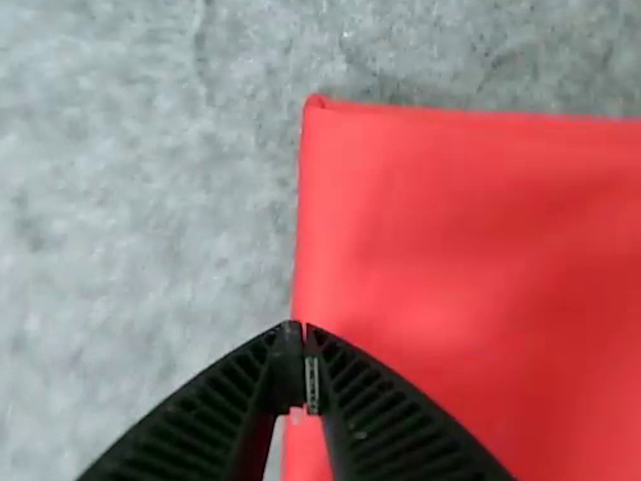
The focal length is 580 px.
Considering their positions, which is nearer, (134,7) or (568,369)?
(134,7)

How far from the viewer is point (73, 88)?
15.3 centimetres

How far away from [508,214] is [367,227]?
39 mm

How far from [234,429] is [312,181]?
0.08 metres

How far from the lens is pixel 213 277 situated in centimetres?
17.2

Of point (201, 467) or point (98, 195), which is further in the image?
point (98, 195)

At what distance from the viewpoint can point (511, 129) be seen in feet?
0.51

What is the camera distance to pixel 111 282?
17.2cm

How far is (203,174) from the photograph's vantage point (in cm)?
16.2

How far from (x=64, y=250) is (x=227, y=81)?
0.07 meters

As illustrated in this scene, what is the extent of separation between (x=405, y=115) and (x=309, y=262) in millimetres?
48

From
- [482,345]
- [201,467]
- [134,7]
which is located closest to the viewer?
[201,467]

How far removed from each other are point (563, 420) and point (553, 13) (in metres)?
0.12

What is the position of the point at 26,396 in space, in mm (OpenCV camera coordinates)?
(-92, 49, 183)

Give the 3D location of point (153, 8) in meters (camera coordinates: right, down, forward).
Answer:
(-0.042, -0.058, 0.147)

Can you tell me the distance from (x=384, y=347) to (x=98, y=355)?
0.09 m

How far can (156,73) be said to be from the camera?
15.2 cm

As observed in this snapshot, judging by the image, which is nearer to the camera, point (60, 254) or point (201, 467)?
point (201, 467)

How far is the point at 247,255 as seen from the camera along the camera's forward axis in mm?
170

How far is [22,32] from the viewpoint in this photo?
0.486 ft

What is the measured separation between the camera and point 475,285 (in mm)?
167

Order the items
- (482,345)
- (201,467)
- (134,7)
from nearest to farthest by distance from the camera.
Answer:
(201,467) → (134,7) → (482,345)

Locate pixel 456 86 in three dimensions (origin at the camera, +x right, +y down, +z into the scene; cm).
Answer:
(3.6, -4.1, 15.5)
